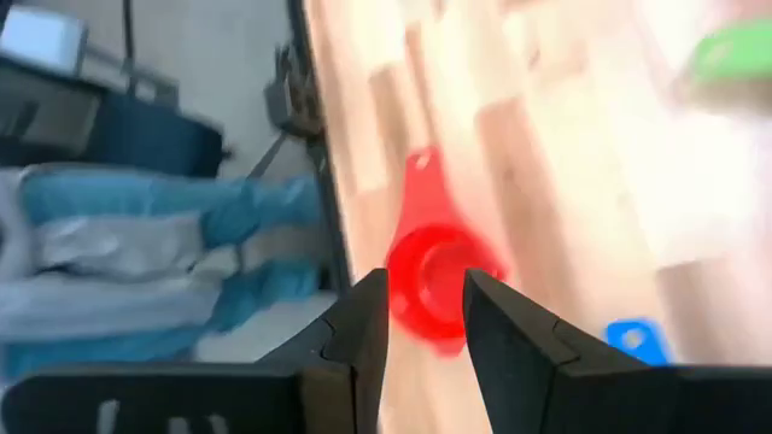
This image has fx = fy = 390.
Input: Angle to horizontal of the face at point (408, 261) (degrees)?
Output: 50
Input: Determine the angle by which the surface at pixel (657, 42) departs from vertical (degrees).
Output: 90
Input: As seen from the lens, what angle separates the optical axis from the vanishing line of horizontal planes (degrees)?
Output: 63
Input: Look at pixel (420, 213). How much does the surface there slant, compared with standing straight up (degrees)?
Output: 65
